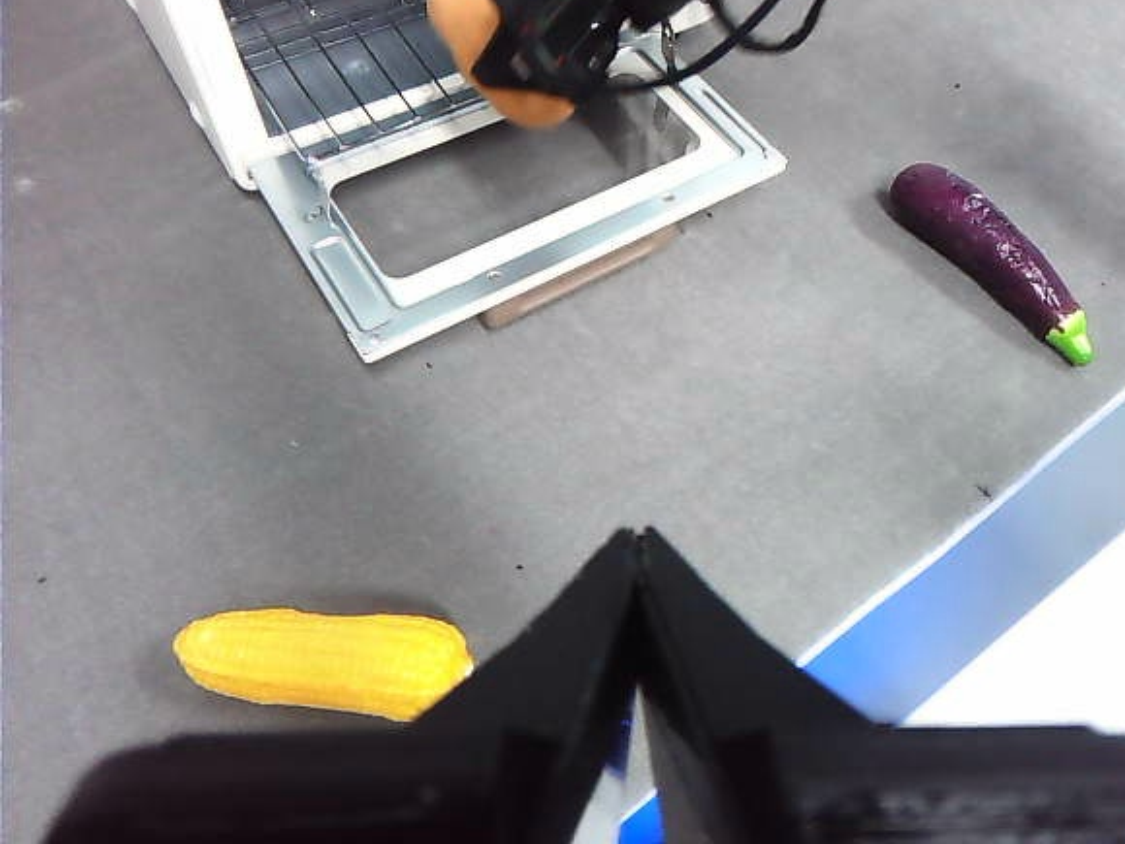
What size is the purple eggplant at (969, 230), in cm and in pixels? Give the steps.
True size ≈ 15.3 cm
Edges: (901, 174), (1085, 326)
Apparent size = sqrt((1085 - 901)^2 + (326 - 174)^2) = 239 px
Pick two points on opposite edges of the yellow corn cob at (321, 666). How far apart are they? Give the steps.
True size ≈ 4.0 cm
Edges: (320, 707), (324, 616)
Apparent size = sqrt((324 - 320)^2 + (707 - 616)^2) = 91 px
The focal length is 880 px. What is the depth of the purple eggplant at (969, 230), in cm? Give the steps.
Distance from the camera = focal length * true size / apparent size = 880 * 15.3 / 239 = 56.3 cm
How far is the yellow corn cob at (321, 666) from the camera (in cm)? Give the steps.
Distance from the camera = focal length * true size / apparent size = 880 * 4.0 / 91 = 38.7 cm
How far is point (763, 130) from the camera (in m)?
0.64
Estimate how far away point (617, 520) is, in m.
0.48
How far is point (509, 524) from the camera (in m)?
0.48
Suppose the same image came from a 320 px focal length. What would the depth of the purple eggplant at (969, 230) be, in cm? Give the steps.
Distance from the camera = focal length * true size / apparent size = 320 * 15.3 / 239 = 20.5 cm
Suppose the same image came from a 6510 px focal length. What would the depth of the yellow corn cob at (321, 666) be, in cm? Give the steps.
Distance from the camera = focal length * true size / apparent size = 6510 * 4.0 / 91 = 286.2 cm
